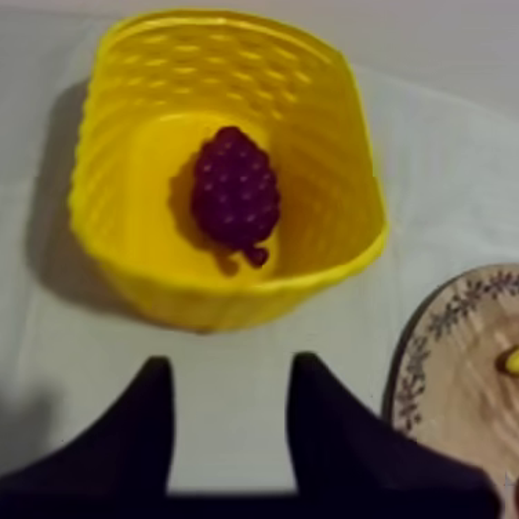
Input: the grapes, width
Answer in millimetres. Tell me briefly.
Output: The breadth of the grapes is about 69 mm.
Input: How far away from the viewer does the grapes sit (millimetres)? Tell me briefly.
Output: The camera is separated from the grapes by 400 mm.
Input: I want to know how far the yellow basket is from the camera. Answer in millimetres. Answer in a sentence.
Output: The photo places the yellow basket at a depth of 306 mm.
